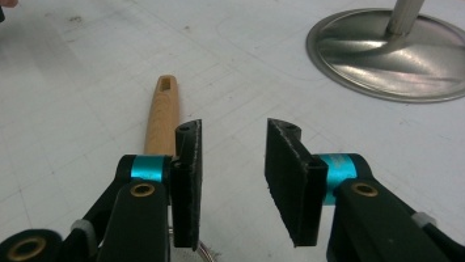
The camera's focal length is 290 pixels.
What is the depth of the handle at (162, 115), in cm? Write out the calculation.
True span ≈ 2.3 cm
Opposite edges: (150, 113), (180, 118)
Span in pixels = √((180 − 150)² + (118 − 113)²) = 30 px
Depth = focal length × true span ÷ span in pixels = 290 × 2.3 ÷ 30 = 22.2 cm
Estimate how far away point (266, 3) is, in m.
0.34
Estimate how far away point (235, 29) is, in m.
0.31
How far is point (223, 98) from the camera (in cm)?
23.9
